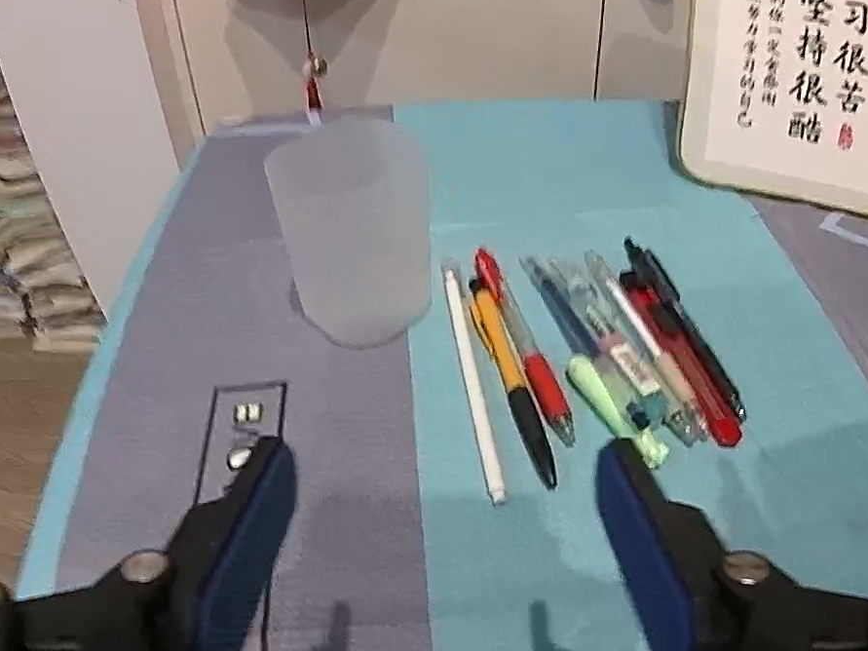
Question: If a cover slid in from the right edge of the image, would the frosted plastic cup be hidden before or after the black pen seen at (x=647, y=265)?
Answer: after

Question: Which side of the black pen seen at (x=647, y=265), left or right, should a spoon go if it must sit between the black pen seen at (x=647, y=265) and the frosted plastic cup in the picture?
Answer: left

